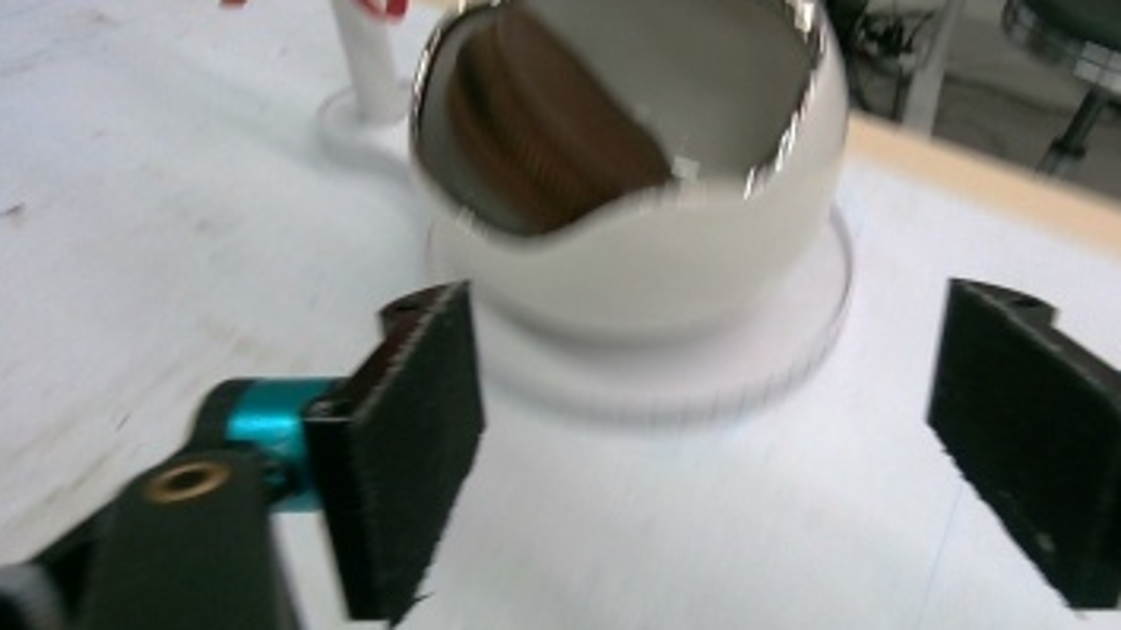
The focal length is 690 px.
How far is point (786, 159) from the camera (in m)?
0.17
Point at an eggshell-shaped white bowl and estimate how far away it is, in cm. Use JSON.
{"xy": [710, 55], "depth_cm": 20.5}
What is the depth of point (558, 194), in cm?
18.2
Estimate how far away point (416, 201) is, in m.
0.30
